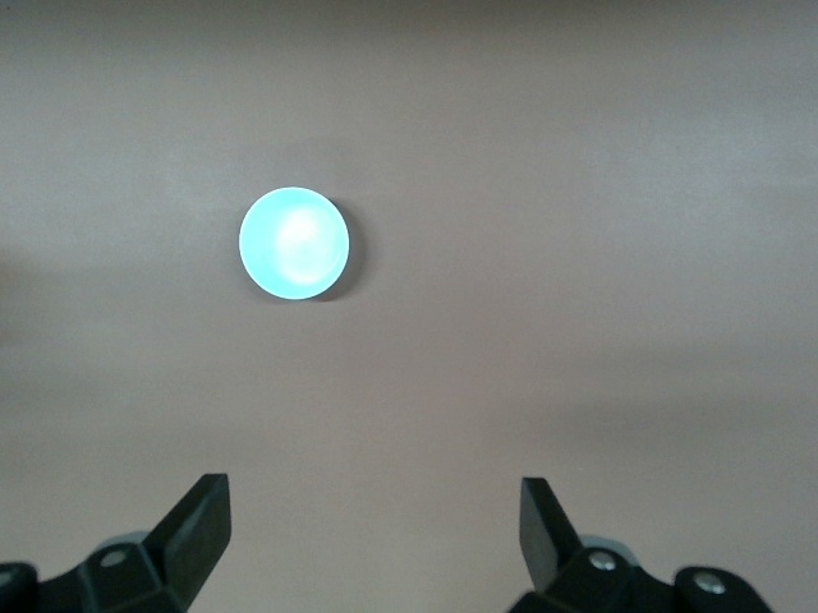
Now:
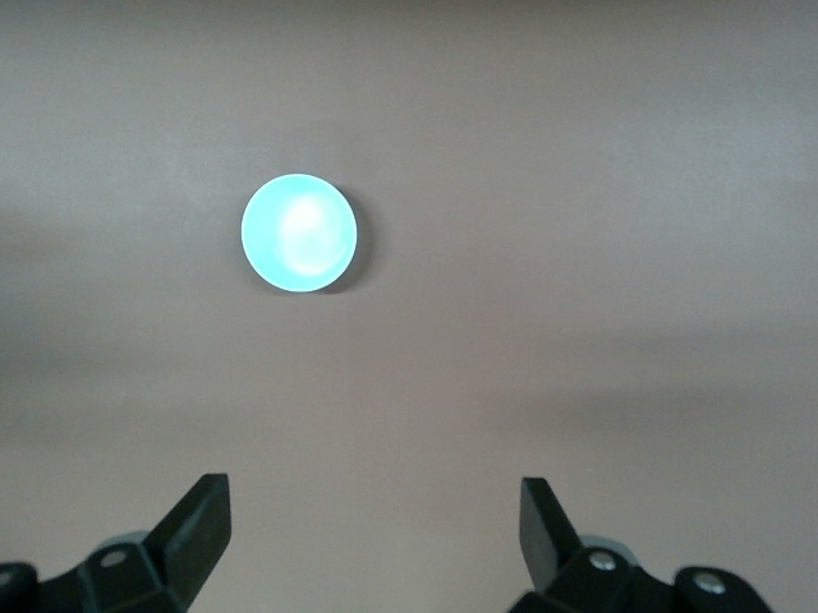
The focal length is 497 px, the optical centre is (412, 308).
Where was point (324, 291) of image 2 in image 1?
[318, 299]
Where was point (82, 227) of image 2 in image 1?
[87, 242]
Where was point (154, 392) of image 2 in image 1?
[155, 400]
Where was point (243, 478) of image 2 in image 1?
[240, 482]
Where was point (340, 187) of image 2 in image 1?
[333, 199]
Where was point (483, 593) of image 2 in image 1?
[480, 594]
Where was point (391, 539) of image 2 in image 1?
[388, 541]
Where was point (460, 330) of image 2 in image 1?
[451, 334]
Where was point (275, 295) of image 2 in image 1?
[272, 303]
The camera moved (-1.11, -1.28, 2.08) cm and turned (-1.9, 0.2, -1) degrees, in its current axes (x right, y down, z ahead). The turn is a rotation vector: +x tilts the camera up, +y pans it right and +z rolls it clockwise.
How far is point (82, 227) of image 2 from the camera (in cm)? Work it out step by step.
In image 1: (87, 242)
Lens distortion: small
Corrected for the turn = (87, 242) rotated by (1.9, -0.2, 1) degrees = (84, 219)
Shift in y = 219 - 227 = -8 px, too small to triangulate
Depth by eye ≈ 55.9 cm
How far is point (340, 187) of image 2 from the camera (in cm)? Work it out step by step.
In image 1: (333, 199)
Lens distortion: small
Corrected for the turn = (333, 199) rotated by (1.9, -0.2, 1) degrees = (333, 180)
Shift in x = 333 - 340 = -7 px, too small to triangulate
Depth by eye ≈ 53.9 cm
